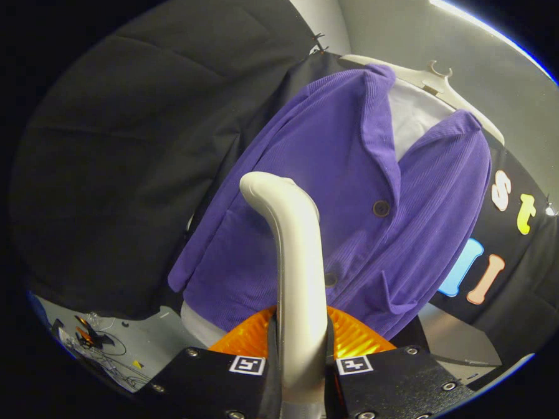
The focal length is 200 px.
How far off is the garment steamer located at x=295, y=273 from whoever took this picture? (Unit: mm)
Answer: 115 mm
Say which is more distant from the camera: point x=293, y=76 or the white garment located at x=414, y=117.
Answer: point x=293, y=76
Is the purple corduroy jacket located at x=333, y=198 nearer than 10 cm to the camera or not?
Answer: no
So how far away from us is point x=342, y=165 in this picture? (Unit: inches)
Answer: 9.7 in
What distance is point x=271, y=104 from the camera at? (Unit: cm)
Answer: 86.8 cm
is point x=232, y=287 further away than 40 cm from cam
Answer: no
